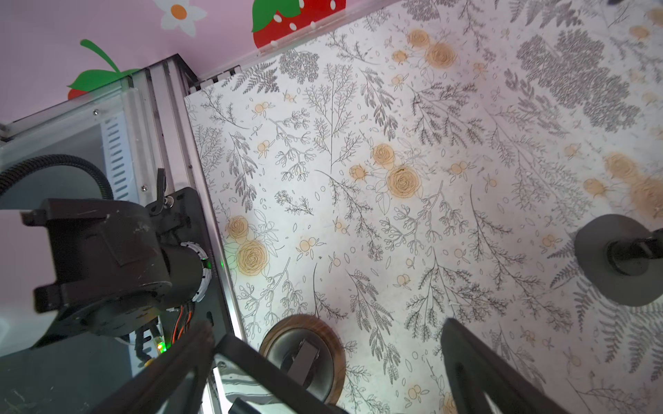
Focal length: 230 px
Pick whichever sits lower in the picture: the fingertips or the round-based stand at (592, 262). The fingertips are lower in the picture.
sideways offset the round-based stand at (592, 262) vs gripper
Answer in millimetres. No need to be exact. The off-center distance of the round-based stand at (592, 262) from the gripper centerline is 278 mm right.
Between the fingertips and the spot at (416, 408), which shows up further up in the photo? The fingertips are further up in the photo.
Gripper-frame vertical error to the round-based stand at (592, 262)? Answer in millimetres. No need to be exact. The gripper's vertical error to the round-based stand at (592, 262), expressed in its own frame, is 73 mm down.
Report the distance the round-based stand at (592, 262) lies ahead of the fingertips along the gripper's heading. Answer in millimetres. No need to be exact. To be level with the round-based stand at (592, 262), the gripper must still advance 132 mm.
